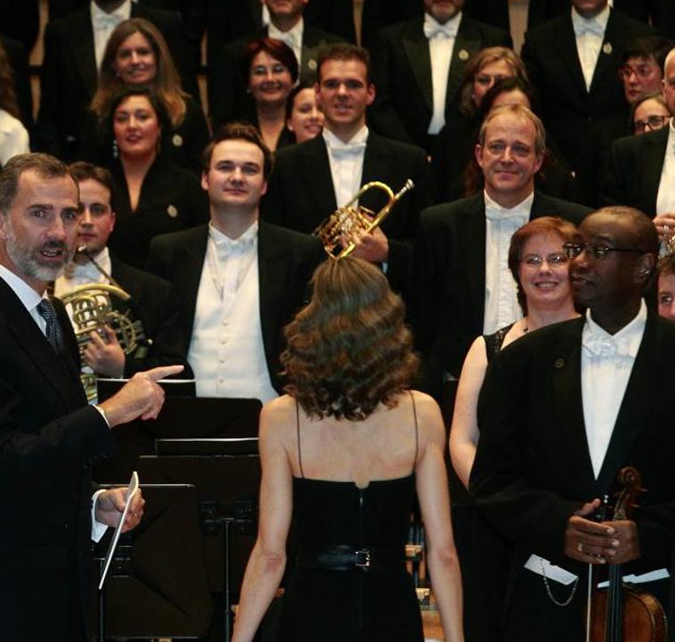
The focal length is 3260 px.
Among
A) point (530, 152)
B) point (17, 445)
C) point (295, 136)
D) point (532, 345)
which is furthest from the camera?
point (295, 136)

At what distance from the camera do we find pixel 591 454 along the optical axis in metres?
8.48

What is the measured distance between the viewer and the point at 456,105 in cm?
1420

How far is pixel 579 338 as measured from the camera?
8.65m

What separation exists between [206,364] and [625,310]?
3.50 m

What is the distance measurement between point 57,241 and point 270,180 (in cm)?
588

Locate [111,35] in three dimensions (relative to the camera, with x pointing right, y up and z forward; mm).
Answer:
(-1012, 1279, 14587)

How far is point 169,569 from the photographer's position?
9203 mm

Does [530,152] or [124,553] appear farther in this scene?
[530,152]

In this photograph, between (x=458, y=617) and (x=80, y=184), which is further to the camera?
(x=80, y=184)

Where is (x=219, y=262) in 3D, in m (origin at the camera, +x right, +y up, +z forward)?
(-0.44, 0.22, 12.14)

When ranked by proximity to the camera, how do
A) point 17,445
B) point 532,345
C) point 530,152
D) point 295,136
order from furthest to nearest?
point 295,136
point 530,152
point 532,345
point 17,445

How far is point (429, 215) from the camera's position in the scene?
38.7ft

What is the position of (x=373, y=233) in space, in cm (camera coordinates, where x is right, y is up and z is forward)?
(14, 33, 1232)

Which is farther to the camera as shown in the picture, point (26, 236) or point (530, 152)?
point (530, 152)

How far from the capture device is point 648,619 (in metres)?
7.98

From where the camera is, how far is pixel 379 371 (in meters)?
7.57

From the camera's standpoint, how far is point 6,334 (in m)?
7.24

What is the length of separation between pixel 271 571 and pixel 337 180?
5787 mm

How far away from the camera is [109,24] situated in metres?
16.0

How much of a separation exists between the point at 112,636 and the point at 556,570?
1.50 metres

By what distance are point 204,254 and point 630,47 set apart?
352 centimetres

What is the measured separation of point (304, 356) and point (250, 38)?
25.6ft
